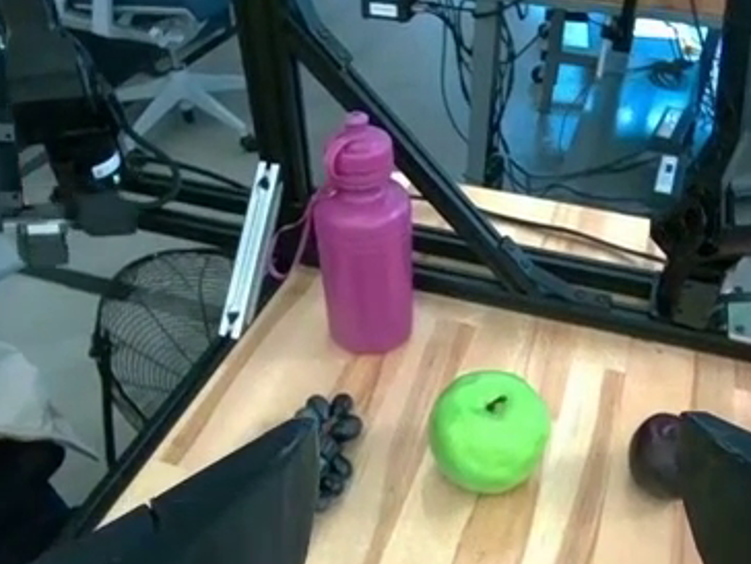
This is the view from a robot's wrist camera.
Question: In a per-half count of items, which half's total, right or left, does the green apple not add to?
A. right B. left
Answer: B. left

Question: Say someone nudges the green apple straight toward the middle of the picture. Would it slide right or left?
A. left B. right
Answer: A. left

